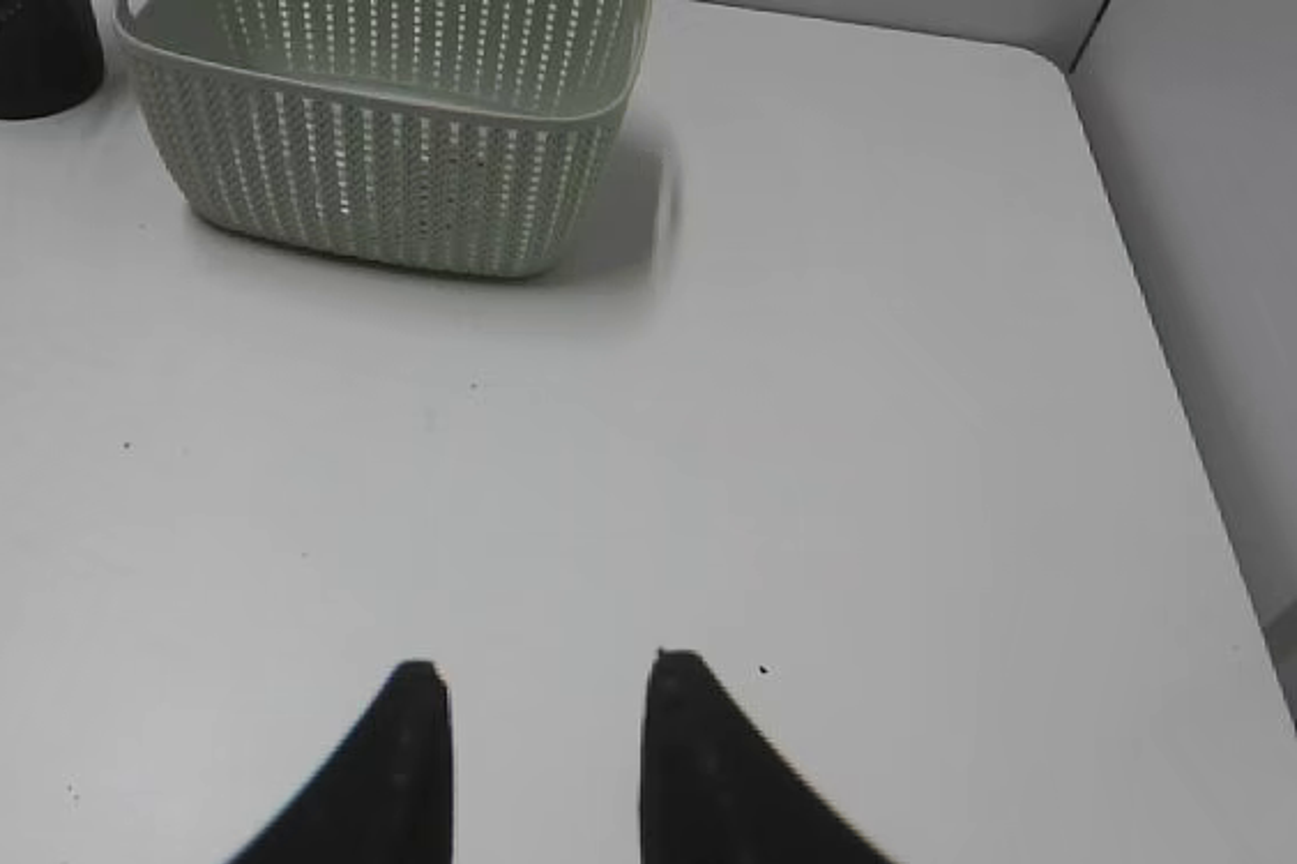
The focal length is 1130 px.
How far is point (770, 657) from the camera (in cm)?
39.3
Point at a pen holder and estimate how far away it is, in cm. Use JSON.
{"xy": [10, 56], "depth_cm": 52.0}
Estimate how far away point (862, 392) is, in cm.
47.8
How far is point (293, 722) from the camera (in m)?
0.361
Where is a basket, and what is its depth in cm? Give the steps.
Location: (388, 150)
Opposite edges: (153, 139), (616, 139)
Apparent size = 616 - 153 = 463 px
Actual size ≈ 17.9 cm
Depth = focal length · actual size / apparent size = 1130 · 17.9 / 463 = 43.7 cm
